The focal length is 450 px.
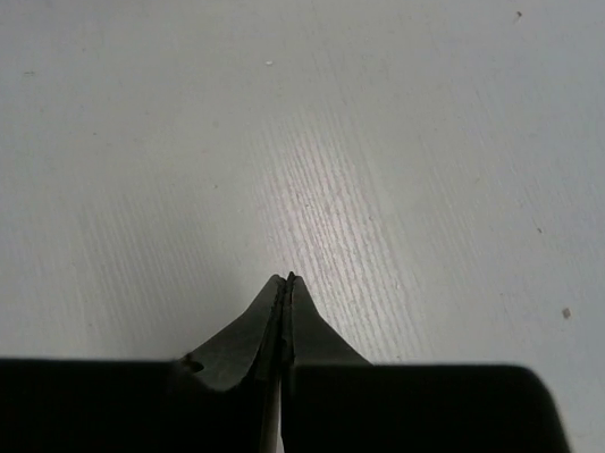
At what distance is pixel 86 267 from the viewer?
0.267m

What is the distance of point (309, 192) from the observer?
283 millimetres

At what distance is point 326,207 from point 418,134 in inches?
3.10

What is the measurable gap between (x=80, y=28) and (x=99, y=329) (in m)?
0.193

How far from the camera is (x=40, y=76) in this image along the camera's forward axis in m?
0.283

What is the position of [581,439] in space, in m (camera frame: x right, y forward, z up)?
(0.175, 0.271, -0.134)

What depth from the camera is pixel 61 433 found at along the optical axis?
0.031 metres

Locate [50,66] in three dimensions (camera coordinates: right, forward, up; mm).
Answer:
(-161, 284, 102)

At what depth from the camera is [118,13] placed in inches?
11.52

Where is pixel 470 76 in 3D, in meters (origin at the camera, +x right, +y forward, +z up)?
(0.114, 0.302, 0.102)

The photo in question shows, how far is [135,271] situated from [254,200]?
8.4 cm

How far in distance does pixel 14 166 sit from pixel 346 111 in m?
0.211

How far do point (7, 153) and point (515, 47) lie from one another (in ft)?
1.120

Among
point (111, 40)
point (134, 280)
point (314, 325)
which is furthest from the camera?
point (111, 40)

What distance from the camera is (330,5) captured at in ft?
0.994

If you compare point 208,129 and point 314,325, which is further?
point 208,129

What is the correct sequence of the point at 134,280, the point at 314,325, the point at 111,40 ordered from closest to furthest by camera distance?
the point at 314,325, the point at 134,280, the point at 111,40

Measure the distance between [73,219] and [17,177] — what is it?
44 mm

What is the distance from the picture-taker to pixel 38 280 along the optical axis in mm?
264

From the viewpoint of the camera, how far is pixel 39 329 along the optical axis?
260 mm

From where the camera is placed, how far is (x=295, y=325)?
10.0 cm

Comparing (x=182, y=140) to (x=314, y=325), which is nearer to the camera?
(x=314, y=325)
